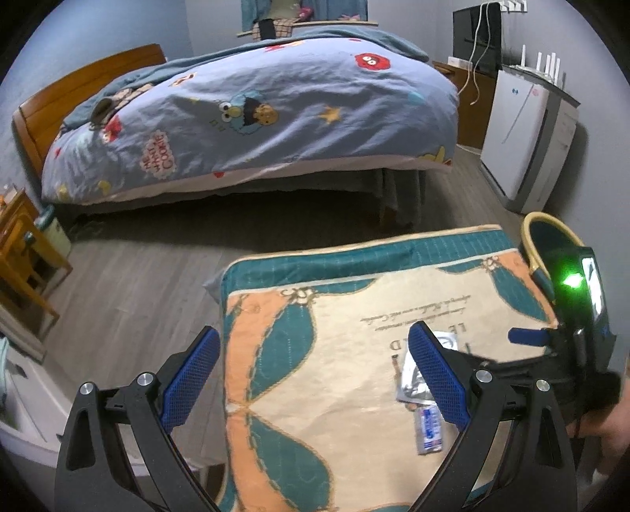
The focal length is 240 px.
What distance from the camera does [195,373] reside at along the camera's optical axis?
8.2 cm

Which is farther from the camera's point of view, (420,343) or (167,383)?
(420,343)

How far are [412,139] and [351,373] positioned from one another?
0.427 metres

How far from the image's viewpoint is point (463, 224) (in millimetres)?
731

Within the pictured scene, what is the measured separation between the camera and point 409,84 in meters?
0.365

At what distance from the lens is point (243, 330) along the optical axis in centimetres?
30.1

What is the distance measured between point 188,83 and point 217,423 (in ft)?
2.897

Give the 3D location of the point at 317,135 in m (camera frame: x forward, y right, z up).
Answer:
(0.471, 0.006, 0.268)

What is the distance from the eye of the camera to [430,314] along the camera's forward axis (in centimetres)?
29.8

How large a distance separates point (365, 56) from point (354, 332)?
55.0cm

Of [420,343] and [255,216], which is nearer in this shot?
[420,343]

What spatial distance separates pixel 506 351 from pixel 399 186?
17.55 inches

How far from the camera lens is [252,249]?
71.4cm

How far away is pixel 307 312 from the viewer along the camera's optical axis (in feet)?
1.035

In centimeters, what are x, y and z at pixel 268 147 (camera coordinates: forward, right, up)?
(51.2, -10.8, 26.2)

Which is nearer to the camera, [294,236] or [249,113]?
[249,113]

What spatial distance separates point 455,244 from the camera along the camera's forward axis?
0.367 metres

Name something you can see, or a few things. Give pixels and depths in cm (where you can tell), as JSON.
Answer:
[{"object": "blue cartoon duvet", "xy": [256, 114], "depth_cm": 48.1}, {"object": "foil pack", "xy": [412, 384], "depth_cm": 24.0}, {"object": "white appliance", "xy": [520, 134]}, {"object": "wrapper", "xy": [430, 431], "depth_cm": 19.5}]
